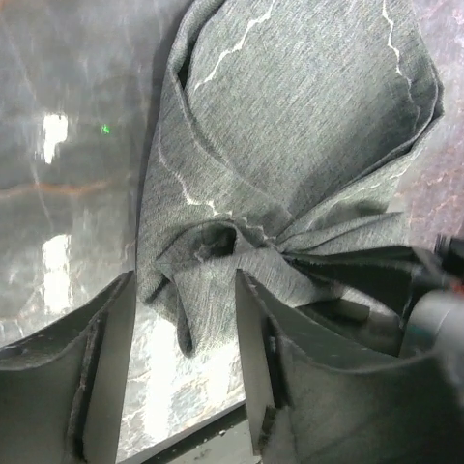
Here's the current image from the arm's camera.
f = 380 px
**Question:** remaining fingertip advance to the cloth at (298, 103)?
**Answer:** ~12.5 centimeters.

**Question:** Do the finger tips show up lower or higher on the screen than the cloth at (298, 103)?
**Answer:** Lower.

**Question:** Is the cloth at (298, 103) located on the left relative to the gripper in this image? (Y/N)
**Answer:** N.

